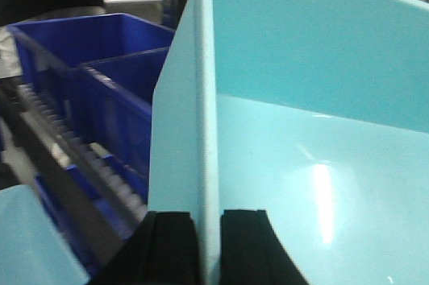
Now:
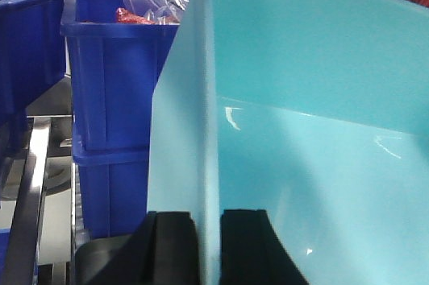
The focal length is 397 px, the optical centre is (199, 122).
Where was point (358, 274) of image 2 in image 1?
[362, 278]
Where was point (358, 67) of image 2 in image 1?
[361, 67]
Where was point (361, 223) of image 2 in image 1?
[365, 226]
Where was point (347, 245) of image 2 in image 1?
[351, 249]
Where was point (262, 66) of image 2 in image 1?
[263, 67]
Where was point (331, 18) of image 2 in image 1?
[333, 17]
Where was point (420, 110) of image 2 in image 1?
[424, 111]
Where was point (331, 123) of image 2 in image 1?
[334, 124]
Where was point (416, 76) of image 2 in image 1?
[420, 76]
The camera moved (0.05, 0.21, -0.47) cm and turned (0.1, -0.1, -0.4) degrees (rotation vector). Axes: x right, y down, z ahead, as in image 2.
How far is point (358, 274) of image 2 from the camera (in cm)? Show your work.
Match in image 1: (362, 278)
Lens distortion: small
With the camera's turn undone = (362, 278) rotated by (-0.1, 0.1, 0.4) degrees = (362, 280)
Disparity in y = 280 − 274 = 6 px, too small to triangulate
Depth ≈ 23.3 cm
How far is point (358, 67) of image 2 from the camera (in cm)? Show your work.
Match in image 1: (361, 67)
Lens distortion: small
With the camera's turn undone = (361, 67) rotated by (-0.1, 0.1, 0.4) degrees = (362, 69)
Disparity in x = 362 − 358 = 4 px, too small to triangulate
Depth ≈ 25.1 cm
